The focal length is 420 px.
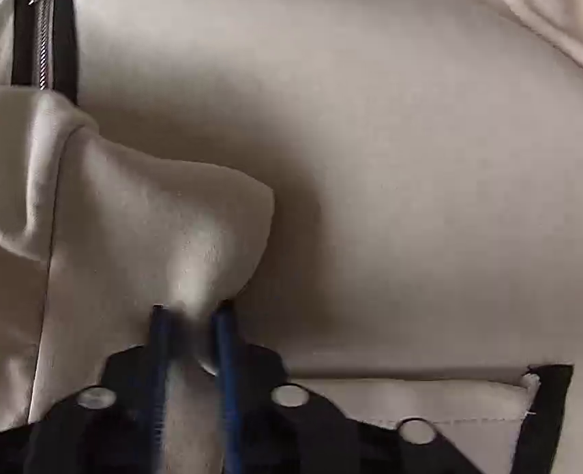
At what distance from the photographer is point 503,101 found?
0.115 meters

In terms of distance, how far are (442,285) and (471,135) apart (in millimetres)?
44

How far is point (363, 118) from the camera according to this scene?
0.123m

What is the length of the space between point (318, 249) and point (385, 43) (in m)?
0.067

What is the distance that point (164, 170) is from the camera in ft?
0.366

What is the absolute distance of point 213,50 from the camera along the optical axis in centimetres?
13.3

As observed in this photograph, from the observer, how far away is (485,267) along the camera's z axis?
11.3 centimetres

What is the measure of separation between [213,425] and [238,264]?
0.046 meters

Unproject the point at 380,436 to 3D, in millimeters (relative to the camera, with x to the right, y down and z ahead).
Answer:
(20, 40, 77)

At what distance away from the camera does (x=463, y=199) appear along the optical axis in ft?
0.377

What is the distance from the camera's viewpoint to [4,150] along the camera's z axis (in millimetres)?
111

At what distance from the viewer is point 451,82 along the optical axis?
4.59 inches

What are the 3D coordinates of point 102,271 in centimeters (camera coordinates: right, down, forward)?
(-5.4, 1.0, 11.2)

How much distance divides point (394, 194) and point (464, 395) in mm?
62

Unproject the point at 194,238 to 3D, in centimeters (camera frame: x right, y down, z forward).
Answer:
(-2.5, 0.0, 10.8)

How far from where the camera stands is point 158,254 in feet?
0.363

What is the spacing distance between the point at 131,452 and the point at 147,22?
0.143 meters

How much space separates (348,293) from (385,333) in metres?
0.016
